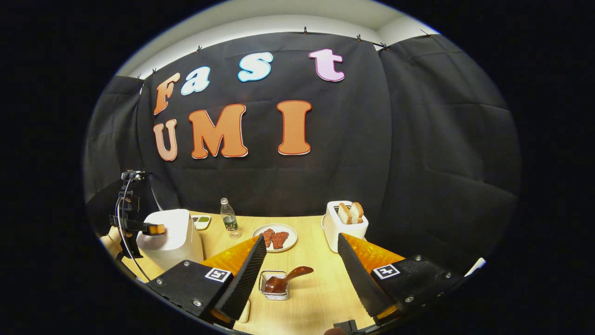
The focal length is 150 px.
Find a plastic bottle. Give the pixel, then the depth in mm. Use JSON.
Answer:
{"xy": [228, 217], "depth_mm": 551}

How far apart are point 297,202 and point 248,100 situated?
0.675 m

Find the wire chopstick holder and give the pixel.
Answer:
(274, 292)

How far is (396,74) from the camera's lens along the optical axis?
22.22 inches

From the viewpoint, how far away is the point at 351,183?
807mm

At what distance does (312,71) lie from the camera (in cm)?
61.3

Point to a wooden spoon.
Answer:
(290,275)

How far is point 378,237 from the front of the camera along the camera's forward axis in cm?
79.5

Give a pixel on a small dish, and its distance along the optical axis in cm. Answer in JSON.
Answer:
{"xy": [202, 222], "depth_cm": 66.9}

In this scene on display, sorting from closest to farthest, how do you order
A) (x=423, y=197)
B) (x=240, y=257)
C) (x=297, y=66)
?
(x=240, y=257) → (x=423, y=197) → (x=297, y=66)

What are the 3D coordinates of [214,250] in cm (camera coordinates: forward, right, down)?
(47.4, -36.7, 38.5)

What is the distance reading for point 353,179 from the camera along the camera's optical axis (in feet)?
2.626

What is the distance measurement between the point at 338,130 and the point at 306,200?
0.465m

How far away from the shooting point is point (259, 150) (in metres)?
0.727

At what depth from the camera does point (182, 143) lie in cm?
67.7

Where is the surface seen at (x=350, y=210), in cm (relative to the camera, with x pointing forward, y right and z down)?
(53.4, 19.3, 17.2)

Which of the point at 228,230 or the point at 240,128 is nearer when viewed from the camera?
the point at 228,230

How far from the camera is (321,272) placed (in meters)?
0.387

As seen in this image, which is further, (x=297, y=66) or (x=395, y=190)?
(x=395, y=190)

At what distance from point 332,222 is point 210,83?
0.996 m

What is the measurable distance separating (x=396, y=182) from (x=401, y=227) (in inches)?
11.63

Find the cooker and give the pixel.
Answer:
[172, 235]

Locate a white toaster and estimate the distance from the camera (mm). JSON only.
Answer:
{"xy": [345, 226], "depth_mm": 439}
